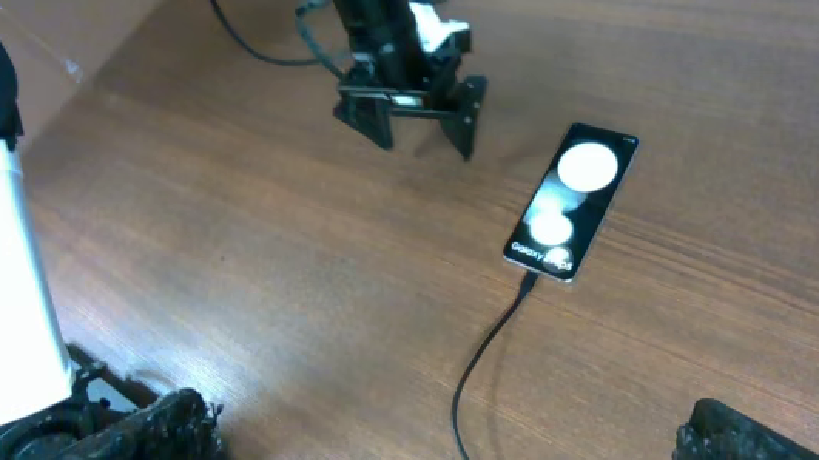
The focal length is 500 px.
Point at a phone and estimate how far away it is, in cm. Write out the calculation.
Pixel: (549, 243)
Opposite edges: (541, 183), (603, 214)
Span in pixels = √((603 − 541)² + (214 − 183)²) = 69 px
Real span ≈ 6.7 cm
Distance from the camera = focal length × real span / span in pixels = 500 × 6.7 / 69 = 48.6 cm
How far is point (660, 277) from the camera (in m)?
0.424
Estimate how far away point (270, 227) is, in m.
0.567
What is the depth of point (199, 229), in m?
0.597
